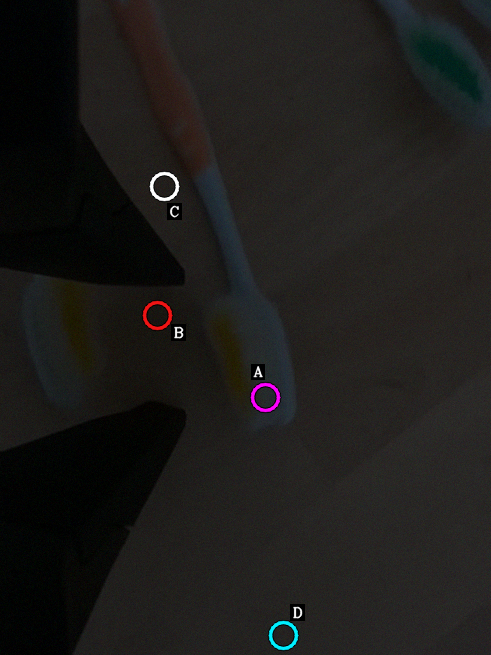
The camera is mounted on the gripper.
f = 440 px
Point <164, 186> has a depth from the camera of 3.9in.
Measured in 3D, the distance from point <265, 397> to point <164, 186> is 2.1in.
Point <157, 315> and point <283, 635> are 3.1in apart.
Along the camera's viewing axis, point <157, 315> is 4.0in out.
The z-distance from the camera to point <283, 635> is 4.1in.
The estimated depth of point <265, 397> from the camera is 3.9in.
